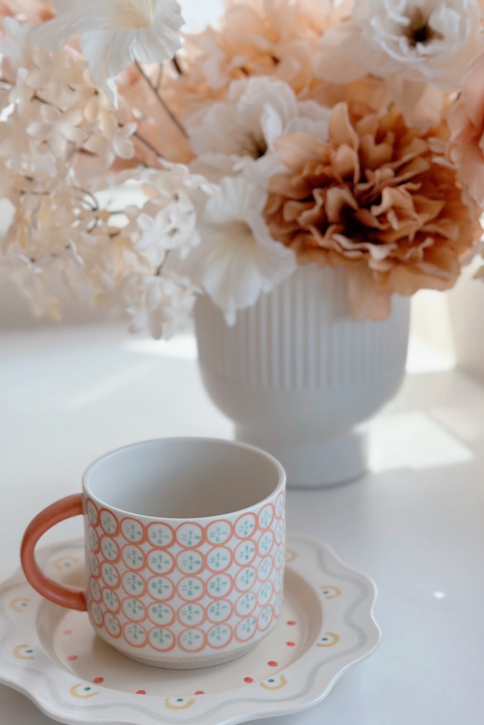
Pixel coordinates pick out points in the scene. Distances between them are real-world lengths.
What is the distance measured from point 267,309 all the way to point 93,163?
0.16 meters

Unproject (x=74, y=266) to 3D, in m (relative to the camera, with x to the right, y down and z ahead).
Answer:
(-0.11, -0.06, 0.59)

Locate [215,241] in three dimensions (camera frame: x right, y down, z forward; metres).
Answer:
(-0.02, -0.08, 0.60)

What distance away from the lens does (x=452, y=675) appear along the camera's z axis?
46 centimetres

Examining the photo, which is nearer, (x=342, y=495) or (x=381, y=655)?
(x=381, y=655)

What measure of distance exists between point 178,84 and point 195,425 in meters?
0.31

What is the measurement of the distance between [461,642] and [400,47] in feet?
1.12

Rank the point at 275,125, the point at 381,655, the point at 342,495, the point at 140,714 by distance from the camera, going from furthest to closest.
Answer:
the point at 342,495 > the point at 275,125 > the point at 381,655 > the point at 140,714

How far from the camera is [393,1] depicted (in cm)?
53

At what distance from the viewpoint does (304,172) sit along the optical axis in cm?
56

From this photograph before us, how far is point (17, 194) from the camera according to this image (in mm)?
589

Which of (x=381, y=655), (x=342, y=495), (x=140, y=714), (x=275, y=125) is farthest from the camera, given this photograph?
(x=342, y=495)

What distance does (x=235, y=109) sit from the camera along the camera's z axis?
587mm

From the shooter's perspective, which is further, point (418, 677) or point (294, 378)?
point (294, 378)

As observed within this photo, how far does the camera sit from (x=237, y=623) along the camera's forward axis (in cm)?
43

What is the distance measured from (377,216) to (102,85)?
195 mm

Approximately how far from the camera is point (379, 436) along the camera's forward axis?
30.9 inches

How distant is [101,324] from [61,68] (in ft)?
2.00

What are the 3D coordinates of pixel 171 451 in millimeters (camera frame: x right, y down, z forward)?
(-40, 51, 506)

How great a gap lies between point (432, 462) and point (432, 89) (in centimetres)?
31

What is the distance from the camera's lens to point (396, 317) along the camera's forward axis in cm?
65

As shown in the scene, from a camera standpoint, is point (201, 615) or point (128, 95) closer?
point (201, 615)

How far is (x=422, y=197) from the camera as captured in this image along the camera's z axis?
1.85 ft
